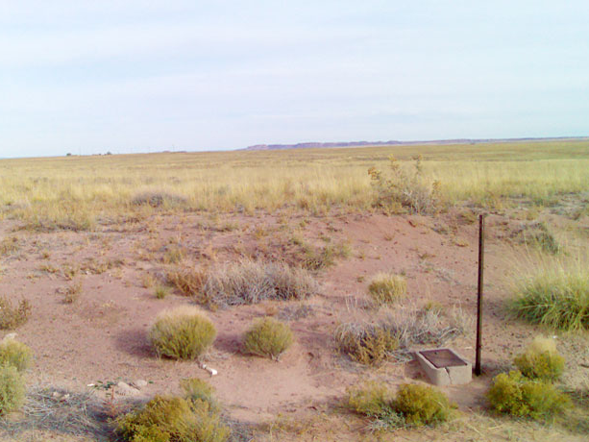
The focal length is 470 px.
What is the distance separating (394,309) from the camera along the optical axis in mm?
6656

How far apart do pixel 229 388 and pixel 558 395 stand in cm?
313

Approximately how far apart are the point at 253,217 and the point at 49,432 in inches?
336

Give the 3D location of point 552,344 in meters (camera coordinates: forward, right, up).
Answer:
(5.15, 2.72, -1.31)

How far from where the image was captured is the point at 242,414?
173 inches

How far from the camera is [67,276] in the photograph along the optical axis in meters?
8.14

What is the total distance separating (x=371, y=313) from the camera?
670cm

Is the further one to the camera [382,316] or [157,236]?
[157,236]

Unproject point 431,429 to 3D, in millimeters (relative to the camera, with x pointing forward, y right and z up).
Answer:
(4167, 1185, -1800)

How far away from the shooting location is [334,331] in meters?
6.02

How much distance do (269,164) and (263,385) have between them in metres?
40.9

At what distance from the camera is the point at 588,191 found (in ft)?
50.7

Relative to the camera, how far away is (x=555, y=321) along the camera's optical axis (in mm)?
6117

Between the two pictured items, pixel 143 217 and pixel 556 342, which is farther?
pixel 143 217

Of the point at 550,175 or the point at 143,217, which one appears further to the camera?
the point at 550,175

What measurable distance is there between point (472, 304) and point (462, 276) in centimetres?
132

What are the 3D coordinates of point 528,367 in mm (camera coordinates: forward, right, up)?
(4964, 2388, -1496)

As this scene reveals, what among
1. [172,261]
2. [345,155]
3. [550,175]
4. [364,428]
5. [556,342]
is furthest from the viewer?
[345,155]

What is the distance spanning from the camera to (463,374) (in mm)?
5019

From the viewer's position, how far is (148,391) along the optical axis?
4.75m

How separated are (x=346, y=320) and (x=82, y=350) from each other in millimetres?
3390

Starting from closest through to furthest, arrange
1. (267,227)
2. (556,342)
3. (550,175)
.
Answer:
(556,342), (267,227), (550,175)

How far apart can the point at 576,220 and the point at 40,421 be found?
11.8m
